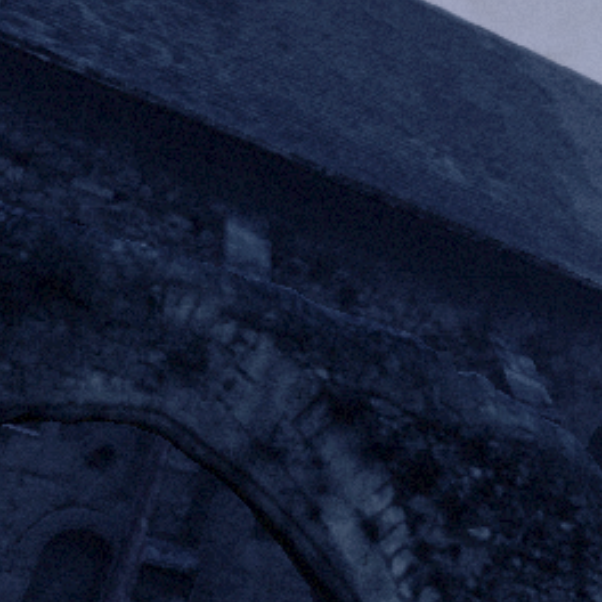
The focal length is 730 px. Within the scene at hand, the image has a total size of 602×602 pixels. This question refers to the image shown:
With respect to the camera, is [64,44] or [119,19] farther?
[119,19]

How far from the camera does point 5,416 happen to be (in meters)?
4.95

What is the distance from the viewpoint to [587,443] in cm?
1174

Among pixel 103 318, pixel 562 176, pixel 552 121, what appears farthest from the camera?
pixel 552 121

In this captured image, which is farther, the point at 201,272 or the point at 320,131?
the point at 320,131

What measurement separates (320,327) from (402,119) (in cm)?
746

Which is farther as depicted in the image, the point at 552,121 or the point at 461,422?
the point at 552,121

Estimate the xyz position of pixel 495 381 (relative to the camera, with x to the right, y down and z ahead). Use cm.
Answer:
(266, 103, 1056)

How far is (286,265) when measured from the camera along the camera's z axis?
10111mm

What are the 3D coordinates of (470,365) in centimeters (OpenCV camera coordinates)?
(244, 86, 1108)

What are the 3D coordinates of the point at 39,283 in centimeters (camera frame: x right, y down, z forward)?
(-181, -14, 497)

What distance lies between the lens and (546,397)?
413 inches

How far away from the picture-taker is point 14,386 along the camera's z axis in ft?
16.3

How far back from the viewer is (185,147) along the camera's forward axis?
379 inches

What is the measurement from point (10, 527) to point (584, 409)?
8.31 m

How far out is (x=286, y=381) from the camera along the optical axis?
17.8 feet

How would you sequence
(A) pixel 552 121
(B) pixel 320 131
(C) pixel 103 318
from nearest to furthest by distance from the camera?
(C) pixel 103 318 → (B) pixel 320 131 → (A) pixel 552 121

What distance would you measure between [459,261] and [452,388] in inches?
218

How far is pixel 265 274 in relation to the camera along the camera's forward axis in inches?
360

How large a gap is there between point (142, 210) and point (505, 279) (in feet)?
18.3

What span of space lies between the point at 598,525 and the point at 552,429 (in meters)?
0.76

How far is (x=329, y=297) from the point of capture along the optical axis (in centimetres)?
1033

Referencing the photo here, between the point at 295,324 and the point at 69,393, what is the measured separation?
167cm
